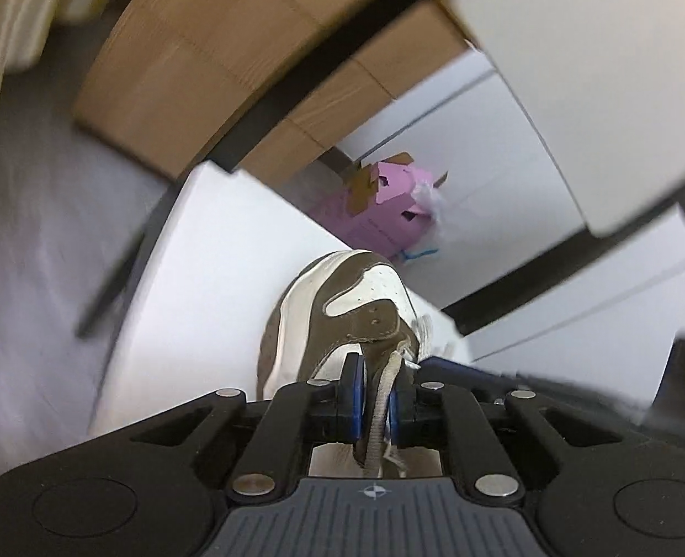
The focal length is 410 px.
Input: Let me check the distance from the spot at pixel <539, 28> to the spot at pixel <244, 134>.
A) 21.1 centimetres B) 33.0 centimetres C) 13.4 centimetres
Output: A) 21.1 centimetres
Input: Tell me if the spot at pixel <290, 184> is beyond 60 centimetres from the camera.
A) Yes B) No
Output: A) Yes
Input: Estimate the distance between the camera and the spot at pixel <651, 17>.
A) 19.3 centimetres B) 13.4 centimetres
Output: A) 19.3 centimetres
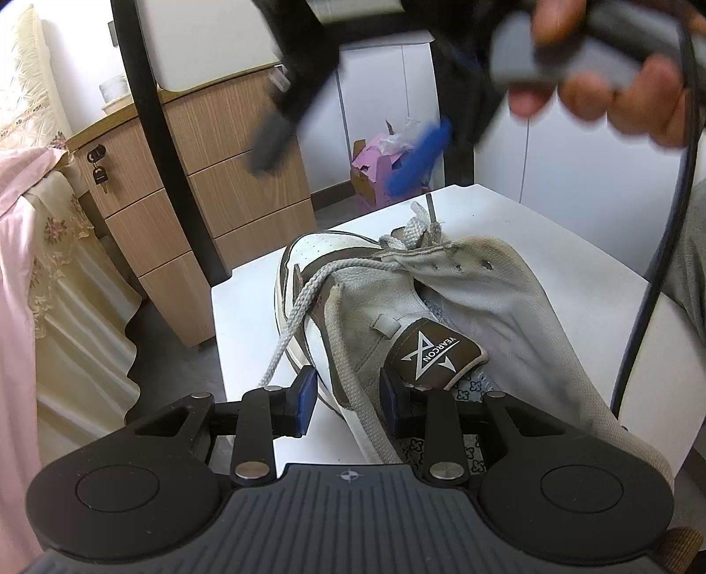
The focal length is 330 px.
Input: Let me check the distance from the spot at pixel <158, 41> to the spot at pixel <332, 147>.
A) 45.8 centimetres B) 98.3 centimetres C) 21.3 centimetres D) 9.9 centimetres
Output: B) 98.3 centimetres
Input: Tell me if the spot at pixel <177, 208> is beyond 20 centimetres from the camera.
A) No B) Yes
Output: B) Yes
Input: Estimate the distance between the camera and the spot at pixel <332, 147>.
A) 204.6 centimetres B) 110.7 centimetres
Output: B) 110.7 centimetres
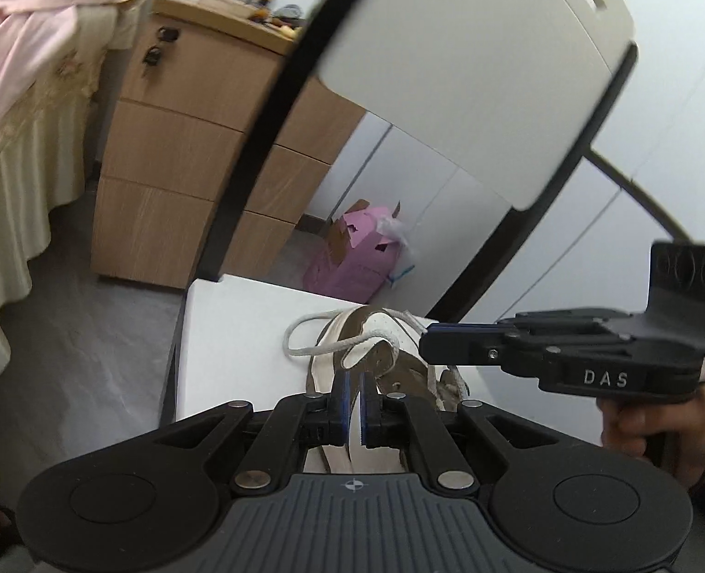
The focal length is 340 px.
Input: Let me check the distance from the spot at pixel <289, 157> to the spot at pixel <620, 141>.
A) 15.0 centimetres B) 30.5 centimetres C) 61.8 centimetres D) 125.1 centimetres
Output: C) 61.8 centimetres
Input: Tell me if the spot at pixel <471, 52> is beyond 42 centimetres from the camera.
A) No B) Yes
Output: A) No
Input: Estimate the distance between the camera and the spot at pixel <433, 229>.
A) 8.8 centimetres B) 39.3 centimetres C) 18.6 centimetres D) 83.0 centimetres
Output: D) 83.0 centimetres
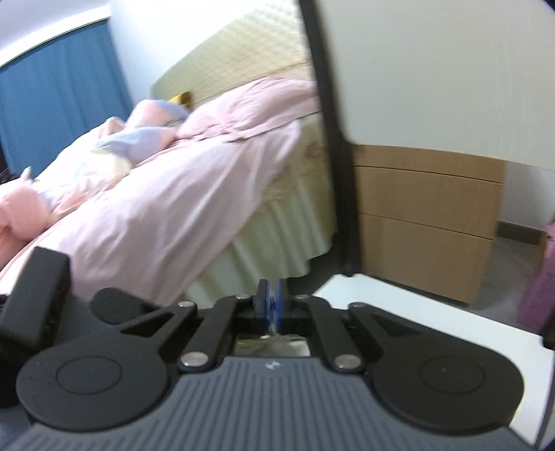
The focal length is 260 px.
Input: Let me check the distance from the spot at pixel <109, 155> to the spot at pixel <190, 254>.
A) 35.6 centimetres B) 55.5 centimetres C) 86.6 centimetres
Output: B) 55.5 centimetres
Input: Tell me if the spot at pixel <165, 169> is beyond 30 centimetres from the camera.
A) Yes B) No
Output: A) Yes
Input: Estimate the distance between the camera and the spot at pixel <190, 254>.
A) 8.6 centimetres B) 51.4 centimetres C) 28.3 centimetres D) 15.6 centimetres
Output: B) 51.4 centimetres
